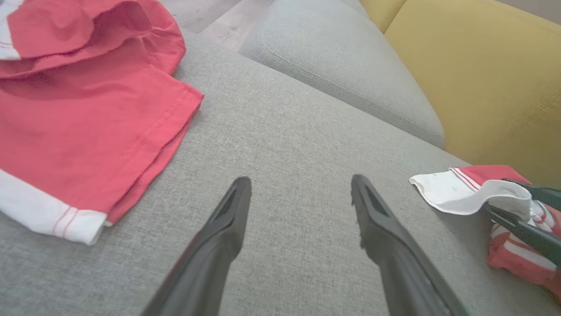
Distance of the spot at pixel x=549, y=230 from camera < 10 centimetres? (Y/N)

N.

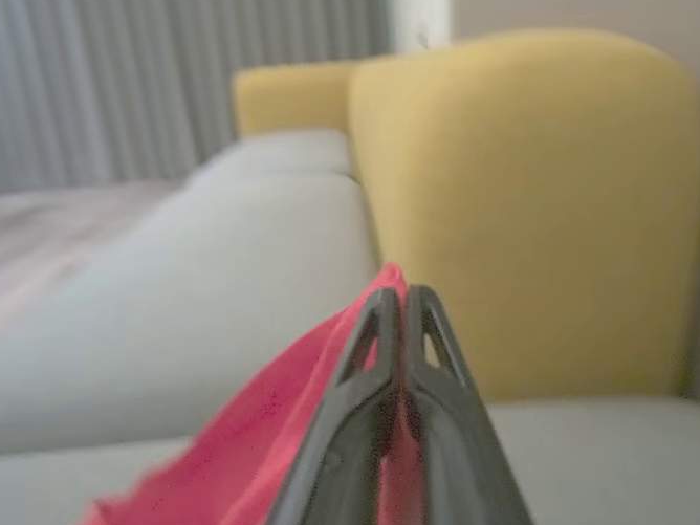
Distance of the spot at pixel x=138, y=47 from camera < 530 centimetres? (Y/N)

Y.

